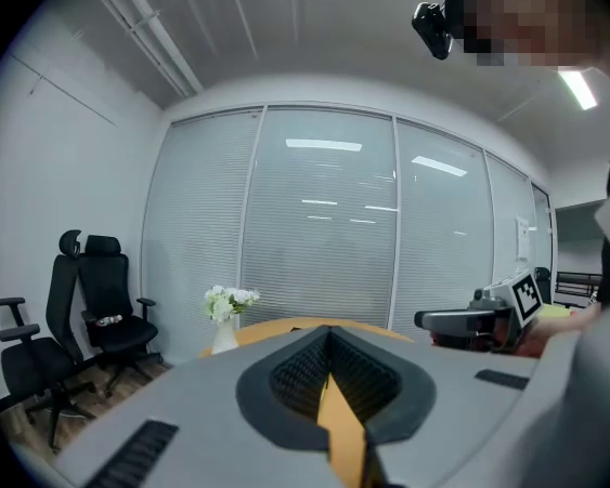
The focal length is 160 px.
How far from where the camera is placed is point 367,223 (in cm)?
108.4

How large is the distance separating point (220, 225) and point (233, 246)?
0.19 meters

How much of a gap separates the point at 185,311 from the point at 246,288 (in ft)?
2.02

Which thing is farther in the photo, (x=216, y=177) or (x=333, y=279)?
(x=216, y=177)

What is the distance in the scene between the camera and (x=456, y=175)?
3.407 feet

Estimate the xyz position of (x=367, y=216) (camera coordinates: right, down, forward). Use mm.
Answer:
(438, -193, 1086)

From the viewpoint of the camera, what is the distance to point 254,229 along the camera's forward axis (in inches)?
45.19

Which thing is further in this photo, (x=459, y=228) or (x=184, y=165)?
(x=184, y=165)

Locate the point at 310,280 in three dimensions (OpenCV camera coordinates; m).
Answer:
(0.035, 0.252, 1.101)

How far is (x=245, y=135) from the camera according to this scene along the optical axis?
47.13 inches

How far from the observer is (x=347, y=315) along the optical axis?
1.07m

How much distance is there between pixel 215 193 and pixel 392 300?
155.7cm

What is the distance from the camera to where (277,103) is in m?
1.16

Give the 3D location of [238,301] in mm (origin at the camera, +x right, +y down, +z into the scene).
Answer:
(-201, 172, 467)

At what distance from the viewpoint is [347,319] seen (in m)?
1.06

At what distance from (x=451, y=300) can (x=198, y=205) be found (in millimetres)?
2191

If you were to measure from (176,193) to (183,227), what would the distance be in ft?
1.09

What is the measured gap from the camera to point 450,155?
1.05m

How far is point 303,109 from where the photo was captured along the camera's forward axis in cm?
117.0

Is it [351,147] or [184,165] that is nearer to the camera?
[351,147]

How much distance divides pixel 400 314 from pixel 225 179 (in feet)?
5.51
